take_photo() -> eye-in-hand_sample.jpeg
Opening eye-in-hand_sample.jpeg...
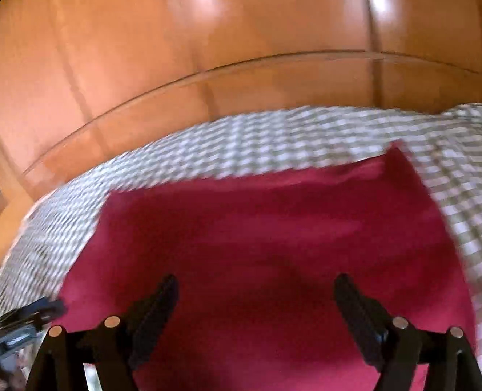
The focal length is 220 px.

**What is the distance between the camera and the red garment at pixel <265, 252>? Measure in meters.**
0.190

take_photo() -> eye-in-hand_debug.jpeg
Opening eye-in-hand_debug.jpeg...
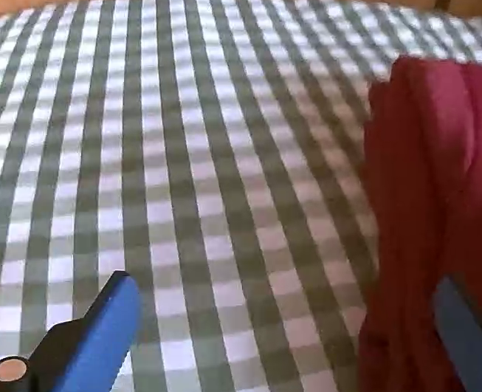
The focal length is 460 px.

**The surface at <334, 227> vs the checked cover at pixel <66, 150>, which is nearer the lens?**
surface at <334, 227>

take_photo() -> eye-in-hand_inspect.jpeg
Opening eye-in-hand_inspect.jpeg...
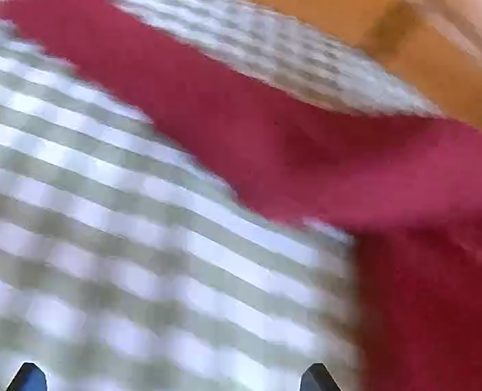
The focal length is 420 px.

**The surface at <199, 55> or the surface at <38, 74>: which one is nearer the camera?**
surface at <38, 74>

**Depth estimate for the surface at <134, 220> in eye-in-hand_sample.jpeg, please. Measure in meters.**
0.260

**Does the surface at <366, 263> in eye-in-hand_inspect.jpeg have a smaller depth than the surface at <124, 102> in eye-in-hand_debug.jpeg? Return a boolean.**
True

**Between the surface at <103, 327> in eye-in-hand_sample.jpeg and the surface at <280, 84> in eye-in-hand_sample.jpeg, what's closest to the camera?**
surface at <103, 327> in eye-in-hand_sample.jpeg

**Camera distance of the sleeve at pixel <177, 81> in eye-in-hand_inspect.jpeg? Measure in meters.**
0.292

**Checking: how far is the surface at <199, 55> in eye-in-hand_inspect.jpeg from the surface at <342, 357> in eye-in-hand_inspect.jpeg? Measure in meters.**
0.240

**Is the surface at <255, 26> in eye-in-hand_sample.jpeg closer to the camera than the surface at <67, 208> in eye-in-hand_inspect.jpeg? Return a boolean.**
False

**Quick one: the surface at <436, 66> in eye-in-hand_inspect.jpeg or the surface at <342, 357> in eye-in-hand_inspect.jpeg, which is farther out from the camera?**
surface at <436, 66> in eye-in-hand_inspect.jpeg

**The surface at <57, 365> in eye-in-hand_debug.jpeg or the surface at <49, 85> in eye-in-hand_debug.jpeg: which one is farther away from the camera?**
surface at <49, 85> in eye-in-hand_debug.jpeg

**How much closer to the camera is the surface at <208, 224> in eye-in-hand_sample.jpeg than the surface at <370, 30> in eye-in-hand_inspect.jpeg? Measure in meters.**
0.260

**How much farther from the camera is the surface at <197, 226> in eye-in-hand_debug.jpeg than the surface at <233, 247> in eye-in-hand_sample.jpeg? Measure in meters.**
0.055

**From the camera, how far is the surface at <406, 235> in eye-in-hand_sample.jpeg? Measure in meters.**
0.156

